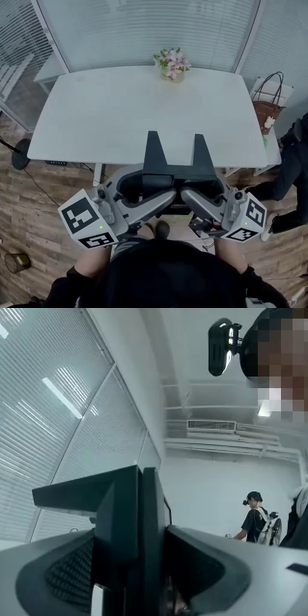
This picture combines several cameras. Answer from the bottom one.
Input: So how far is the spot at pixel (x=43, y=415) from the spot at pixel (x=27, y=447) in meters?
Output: 0.20
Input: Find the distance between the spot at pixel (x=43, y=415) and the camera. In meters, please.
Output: 0.64
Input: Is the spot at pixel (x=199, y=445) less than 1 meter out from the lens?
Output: no
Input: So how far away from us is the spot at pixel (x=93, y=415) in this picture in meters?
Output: 1.01
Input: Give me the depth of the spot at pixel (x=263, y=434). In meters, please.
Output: 2.53
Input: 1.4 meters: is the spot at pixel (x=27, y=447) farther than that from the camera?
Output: no
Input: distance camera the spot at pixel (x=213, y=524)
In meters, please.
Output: 2.46
